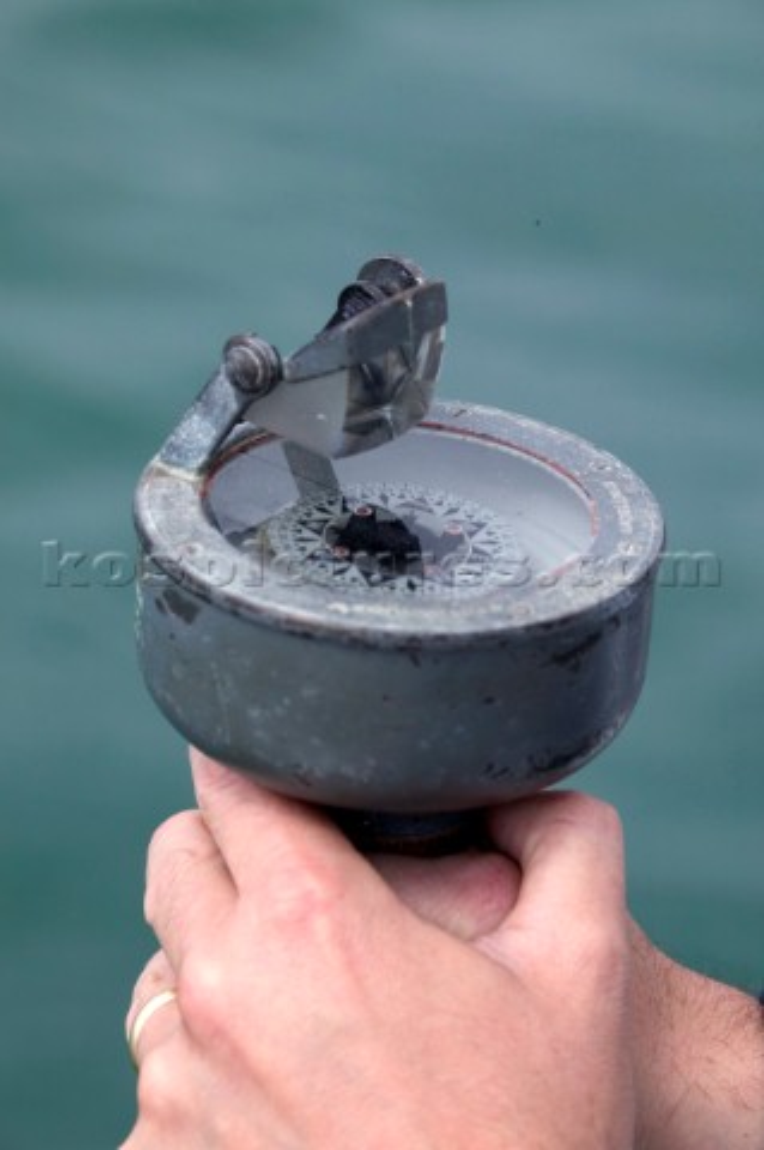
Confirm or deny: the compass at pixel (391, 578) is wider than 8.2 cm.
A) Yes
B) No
A
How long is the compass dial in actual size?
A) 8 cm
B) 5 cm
B
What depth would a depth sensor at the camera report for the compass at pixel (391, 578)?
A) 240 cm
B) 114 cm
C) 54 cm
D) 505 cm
C
